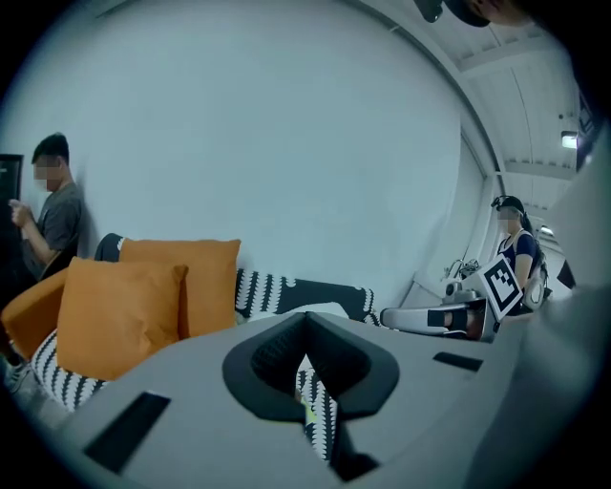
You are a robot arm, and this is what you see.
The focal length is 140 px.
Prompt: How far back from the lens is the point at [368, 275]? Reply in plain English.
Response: I'd say 808 mm.

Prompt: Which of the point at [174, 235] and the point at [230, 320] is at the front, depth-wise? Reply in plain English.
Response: The point at [230, 320] is closer.

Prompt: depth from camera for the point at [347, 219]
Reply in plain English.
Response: Estimated at 705 mm.

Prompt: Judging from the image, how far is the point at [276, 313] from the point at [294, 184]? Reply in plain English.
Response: roughly 589 mm

